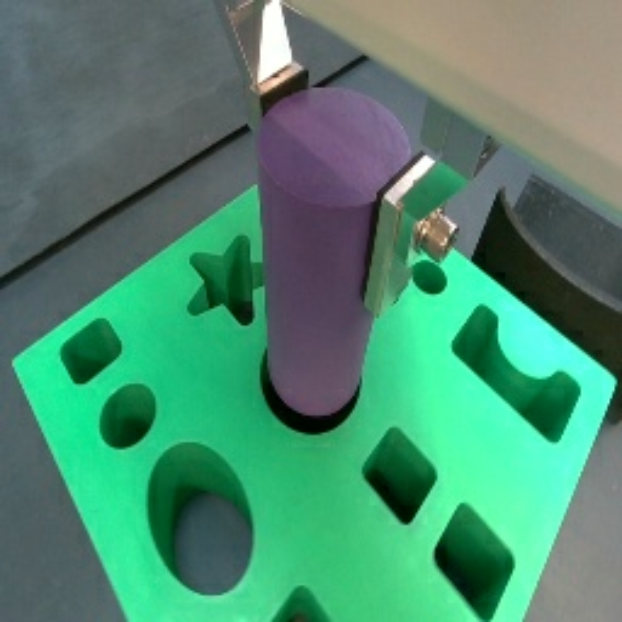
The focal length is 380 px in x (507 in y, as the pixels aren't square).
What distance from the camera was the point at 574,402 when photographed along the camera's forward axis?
0.20 m

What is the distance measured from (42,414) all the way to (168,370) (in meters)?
0.06

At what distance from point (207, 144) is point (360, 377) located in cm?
26.0

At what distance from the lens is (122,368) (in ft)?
0.65

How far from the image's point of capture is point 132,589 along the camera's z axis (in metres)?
0.15

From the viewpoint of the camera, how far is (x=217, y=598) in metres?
0.15

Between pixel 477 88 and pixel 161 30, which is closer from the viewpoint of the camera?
pixel 477 88

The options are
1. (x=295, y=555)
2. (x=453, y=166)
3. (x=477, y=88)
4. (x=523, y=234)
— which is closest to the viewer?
(x=477, y=88)

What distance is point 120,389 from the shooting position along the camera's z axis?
192 mm

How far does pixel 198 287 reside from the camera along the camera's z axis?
8.88 inches

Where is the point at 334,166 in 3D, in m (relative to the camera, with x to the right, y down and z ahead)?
(0.009, -0.034, 0.118)

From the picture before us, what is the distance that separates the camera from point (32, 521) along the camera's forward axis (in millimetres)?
206

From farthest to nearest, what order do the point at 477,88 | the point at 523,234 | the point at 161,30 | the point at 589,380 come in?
the point at 161,30
the point at 523,234
the point at 589,380
the point at 477,88

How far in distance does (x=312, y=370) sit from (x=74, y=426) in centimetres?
11.8

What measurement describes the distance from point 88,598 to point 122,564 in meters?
0.06

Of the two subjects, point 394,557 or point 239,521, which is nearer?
point 394,557

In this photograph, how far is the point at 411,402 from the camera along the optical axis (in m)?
0.19

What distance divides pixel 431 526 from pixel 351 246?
105mm

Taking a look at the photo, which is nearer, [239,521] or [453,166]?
[453,166]

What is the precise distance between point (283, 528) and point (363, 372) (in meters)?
0.07

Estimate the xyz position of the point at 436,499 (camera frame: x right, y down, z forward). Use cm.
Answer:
(6.0, 6.3, 17.0)

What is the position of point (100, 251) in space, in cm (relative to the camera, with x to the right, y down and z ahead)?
(-16.4, -3.8, 30.7)

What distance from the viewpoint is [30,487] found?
8.46 inches
